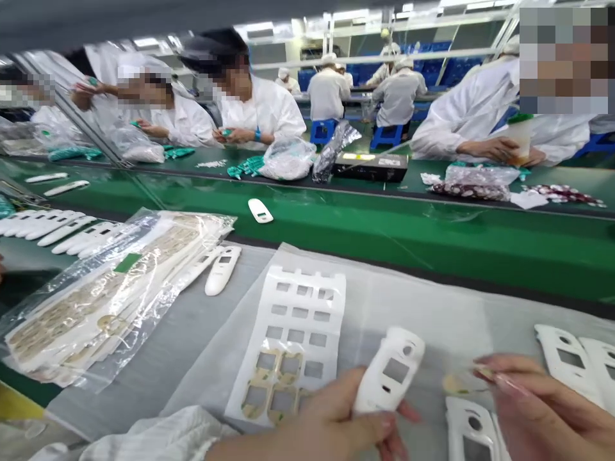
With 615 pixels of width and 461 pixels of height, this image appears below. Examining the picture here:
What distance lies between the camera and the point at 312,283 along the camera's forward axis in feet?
0.997

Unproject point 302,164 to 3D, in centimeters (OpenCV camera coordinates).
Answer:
(-2.0, -29.1, 65.3)

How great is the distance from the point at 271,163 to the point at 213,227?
0.350 meters

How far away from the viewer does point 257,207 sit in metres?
0.567

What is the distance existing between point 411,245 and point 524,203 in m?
0.345

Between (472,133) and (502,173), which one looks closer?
(502,173)

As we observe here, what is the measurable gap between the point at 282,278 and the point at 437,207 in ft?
1.926

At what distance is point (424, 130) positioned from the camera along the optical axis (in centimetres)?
80.9

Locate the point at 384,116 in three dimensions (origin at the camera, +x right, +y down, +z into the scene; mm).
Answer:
(971, -1924, 2513)

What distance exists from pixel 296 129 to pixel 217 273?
2.853 feet

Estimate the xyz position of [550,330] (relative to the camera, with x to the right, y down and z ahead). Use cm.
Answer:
(33.9, 18.6, 29.2)

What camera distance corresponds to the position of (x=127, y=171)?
883 millimetres

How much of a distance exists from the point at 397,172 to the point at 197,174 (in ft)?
2.512

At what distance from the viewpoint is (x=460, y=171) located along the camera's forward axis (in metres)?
0.553

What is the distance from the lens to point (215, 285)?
1.194ft

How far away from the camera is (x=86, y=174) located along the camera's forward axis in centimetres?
112.5

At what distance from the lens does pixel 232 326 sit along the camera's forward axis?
0.291 m

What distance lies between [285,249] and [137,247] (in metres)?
0.346

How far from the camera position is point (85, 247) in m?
0.447
